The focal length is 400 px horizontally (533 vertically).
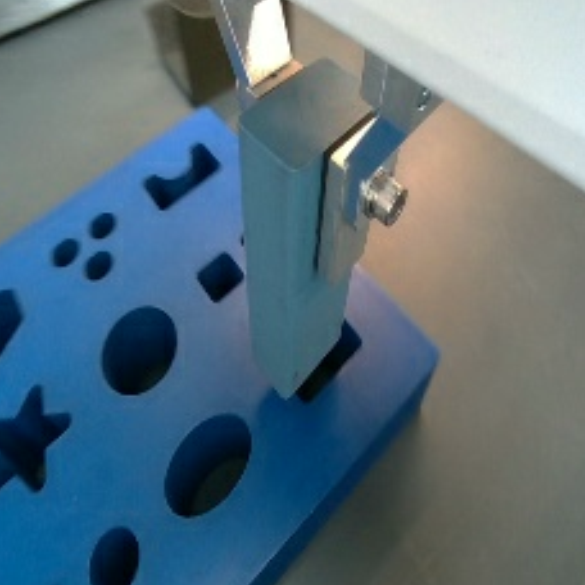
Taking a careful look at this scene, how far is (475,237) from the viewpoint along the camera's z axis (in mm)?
317

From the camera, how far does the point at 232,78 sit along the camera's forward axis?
0.413 metres

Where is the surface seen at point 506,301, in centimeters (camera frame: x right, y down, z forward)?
(15.3, 0.5, 29.0)

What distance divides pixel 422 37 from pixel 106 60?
0.481 meters

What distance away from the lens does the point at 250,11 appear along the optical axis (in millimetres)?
120

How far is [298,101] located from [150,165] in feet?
0.654

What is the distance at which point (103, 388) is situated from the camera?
212 mm

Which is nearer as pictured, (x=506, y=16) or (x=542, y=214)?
(x=506, y=16)

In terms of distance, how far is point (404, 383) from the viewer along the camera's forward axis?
0.688 feet

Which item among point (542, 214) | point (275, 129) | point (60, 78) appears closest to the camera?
point (275, 129)

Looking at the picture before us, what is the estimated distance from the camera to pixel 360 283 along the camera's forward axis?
23.9cm

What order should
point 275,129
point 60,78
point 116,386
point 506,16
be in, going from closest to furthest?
point 506,16 → point 275,129 → point 116,386 → point 60,78

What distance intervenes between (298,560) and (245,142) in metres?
0.174

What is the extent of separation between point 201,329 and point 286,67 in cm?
12.7

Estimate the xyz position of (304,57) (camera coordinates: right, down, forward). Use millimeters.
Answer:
(12, -190, 437)

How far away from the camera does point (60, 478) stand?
0.624 feet

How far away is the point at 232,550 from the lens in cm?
17.4

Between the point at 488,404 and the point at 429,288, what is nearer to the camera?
the point at 488,404

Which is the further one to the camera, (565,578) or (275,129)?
(565,578)

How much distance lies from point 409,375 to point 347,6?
0.162 m

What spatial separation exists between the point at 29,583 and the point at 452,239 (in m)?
0.309

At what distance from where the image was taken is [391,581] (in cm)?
21.2

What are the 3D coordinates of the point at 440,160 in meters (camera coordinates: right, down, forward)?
(0.129, -0.087, 0.357)
